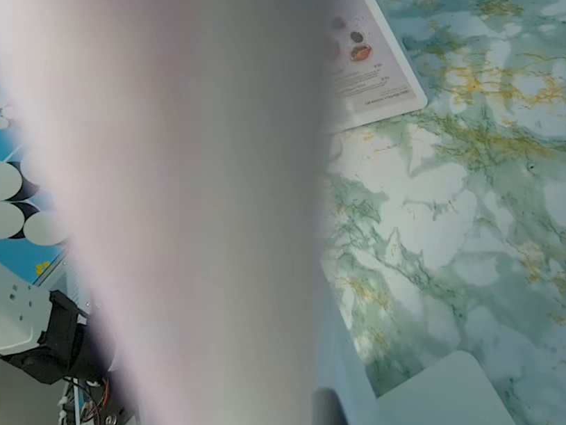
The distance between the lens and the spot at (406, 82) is 48.6 centimetres.
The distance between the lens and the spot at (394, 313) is 44.4 centimetres.
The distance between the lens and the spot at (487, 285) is 40.2 centimetres.
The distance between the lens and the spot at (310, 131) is 6.2 centimetres.
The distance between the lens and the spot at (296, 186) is 6.2 centimetres.
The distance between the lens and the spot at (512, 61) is 46.3 centimetres.
